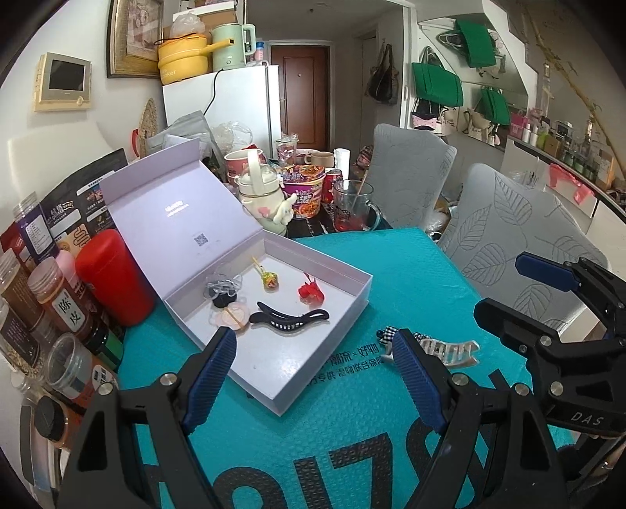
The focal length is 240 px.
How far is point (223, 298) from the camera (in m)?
0.352
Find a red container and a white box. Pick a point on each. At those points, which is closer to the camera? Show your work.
Red container: at (333, 174), depth ≈ 60.2 cm
White box: at (164, 200), depth ≈ 36.4 cm
Compare the depths: 36.4 < 60.2
Closer to the camera: white box
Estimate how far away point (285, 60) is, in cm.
263.3
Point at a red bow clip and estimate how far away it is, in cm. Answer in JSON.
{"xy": [312, 296], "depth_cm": 36.3}
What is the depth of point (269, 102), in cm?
84.5
